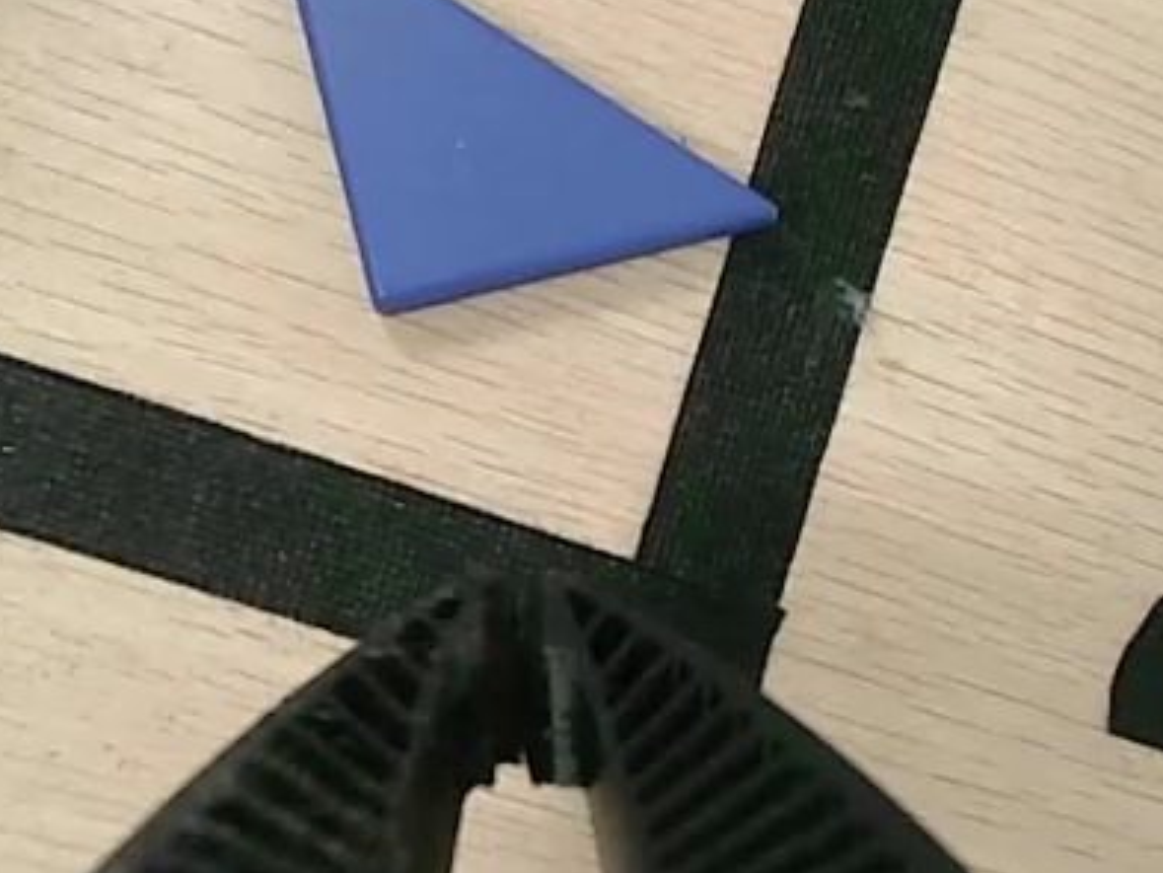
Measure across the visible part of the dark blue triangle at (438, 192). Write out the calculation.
Real size: about 3.3 cm
Endpoints: (370, 300), (531, 48)
Size in pixels = sqrt((531 - 370)^2 + (300 - 48)^2) = 299 px
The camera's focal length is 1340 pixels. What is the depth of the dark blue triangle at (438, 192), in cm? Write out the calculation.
Distance from the camera = focal length * real size / size in pixels = 1340 * 3.3 / 299 = 14.8 cm
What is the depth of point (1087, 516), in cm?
16.8
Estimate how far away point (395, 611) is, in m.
0.16
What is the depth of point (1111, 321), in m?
0.17
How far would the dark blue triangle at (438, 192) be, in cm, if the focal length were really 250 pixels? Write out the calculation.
Distance from the camera = focal length * real size / size in pixels = 250 * 3.3 / 299 = 2.8 cm
